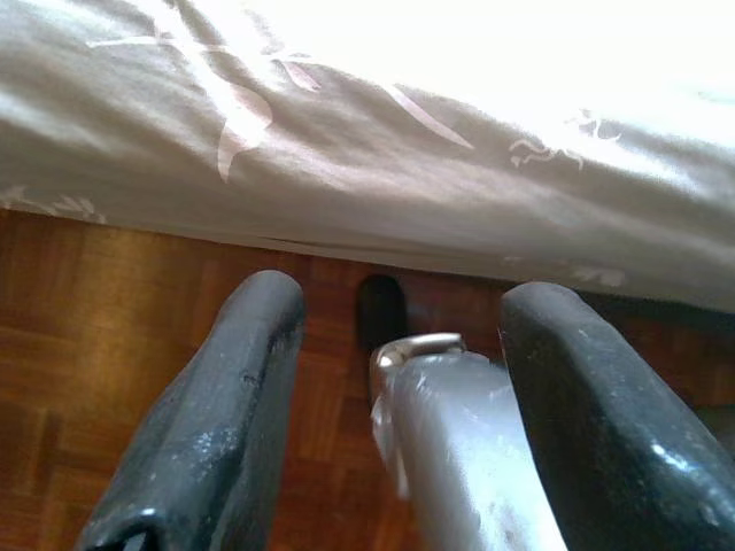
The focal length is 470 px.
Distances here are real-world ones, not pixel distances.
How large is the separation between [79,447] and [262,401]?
772 mm

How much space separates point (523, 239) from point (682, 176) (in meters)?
0.085

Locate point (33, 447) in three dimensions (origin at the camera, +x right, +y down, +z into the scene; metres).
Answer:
(-0.495, 0.255, 0.674)

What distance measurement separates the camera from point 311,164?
0.250 meters

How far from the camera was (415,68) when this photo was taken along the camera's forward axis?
0.225 m

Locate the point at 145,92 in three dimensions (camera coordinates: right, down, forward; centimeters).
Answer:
(-11.6, -9.4, 23.7)

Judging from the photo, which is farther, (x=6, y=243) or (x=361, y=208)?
(x=6, y=243)

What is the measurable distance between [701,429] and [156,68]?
26.1 centimetres

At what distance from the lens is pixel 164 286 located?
0.670 meters

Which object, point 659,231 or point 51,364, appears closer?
point 659,231

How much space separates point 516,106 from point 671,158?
0.272ft

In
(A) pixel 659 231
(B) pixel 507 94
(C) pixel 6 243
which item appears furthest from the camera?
(C) pixel 6 243

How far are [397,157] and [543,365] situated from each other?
181 millimetres

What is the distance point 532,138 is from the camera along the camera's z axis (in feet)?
0.760

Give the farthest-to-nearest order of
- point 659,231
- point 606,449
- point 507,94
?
point 659,231 → point 507,94 → point 606,449

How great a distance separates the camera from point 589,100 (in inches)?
8.87

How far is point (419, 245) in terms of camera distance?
30.0 centimetres

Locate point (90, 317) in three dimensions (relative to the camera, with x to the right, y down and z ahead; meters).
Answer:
(-0.409, 0.064, 0.671)

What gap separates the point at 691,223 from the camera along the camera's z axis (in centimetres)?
25.1

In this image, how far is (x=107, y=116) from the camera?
246 mm

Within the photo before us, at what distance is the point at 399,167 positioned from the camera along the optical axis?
24.7 centimetres

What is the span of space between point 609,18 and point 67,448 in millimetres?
814

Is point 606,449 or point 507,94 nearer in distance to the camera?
point 606,449
